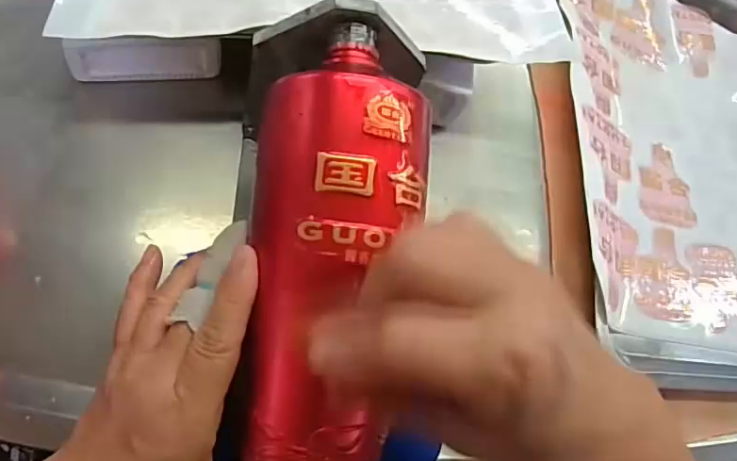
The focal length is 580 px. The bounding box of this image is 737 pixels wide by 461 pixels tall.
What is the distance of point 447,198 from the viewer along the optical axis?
40.8 centimetres

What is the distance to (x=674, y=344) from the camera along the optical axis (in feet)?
1.333

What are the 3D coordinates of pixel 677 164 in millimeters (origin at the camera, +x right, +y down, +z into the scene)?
(288, -57, 477)

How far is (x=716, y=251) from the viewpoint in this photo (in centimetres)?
46.1

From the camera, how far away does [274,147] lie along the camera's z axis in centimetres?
26.6

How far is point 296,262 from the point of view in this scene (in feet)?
0.812

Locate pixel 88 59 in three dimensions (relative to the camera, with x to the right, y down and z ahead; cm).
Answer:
(-18.5, -11.7, 34.7)

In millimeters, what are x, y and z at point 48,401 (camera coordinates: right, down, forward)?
(-185, 104, 296)

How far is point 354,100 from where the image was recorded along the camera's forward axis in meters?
0.248

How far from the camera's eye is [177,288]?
264 millimetres

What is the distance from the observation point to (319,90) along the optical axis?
26.5cm

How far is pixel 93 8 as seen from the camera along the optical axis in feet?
1.014
